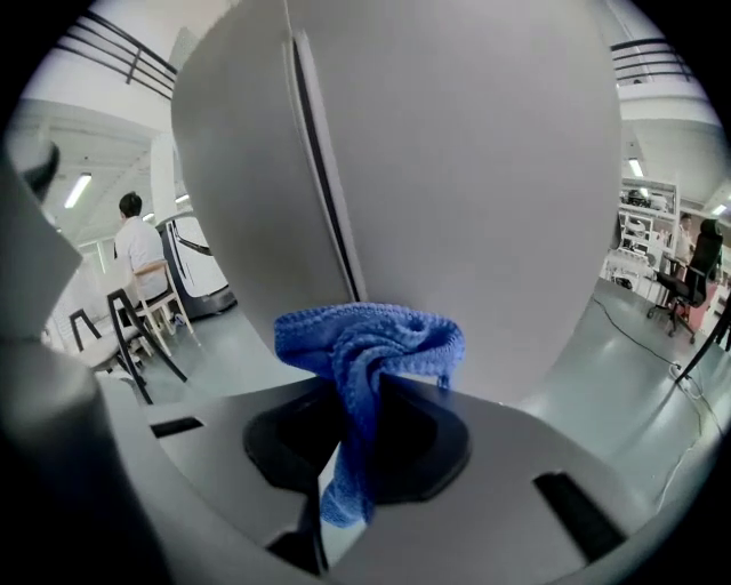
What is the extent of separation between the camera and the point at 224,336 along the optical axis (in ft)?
3.697

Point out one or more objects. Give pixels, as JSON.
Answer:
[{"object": "cloth", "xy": [368, 343]}]
